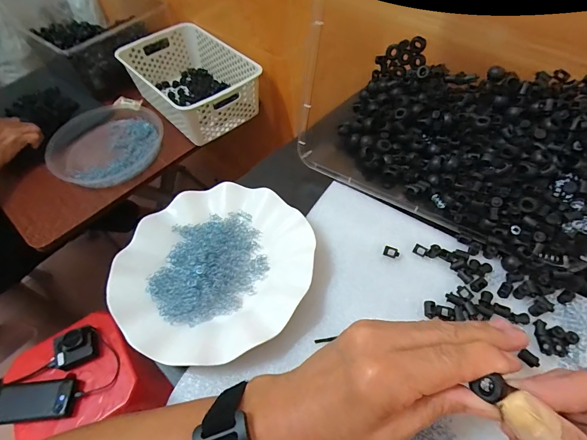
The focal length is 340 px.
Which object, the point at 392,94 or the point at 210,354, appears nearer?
the point at 210,354

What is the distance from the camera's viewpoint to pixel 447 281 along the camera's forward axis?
0.312m

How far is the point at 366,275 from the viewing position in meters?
0.322

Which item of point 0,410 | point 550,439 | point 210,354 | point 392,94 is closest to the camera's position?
point 550,439

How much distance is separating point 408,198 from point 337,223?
0.083 metres

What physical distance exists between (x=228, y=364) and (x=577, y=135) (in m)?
0.371

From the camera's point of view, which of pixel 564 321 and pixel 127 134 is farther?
pixel 127 134

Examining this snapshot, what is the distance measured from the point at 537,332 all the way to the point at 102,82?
99.8 centimetres

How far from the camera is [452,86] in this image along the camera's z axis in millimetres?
398

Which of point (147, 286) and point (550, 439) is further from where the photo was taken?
point (147, 286)

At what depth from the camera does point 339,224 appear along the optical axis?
14.01 inches

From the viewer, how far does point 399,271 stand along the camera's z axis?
0.323 meters

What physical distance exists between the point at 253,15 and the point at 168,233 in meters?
0.541

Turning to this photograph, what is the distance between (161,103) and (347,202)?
60.8 cm

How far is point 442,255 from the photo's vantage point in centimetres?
32.2

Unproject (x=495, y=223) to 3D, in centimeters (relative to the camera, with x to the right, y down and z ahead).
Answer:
(19.3, 0.4, 32.4)

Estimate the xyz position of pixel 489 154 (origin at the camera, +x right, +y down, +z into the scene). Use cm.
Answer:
(19.9, -6.6, 34.5)

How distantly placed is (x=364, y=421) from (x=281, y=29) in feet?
2.227

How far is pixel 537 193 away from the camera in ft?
1.015

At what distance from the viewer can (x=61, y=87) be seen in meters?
0.873

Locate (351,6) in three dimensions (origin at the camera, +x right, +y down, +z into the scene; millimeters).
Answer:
(89, -328, 521)

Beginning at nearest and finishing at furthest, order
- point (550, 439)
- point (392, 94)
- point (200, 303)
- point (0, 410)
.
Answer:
point (550, 439), point (200, 303), point (392, 94), point (0, 410)

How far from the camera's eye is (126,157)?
2.356ft
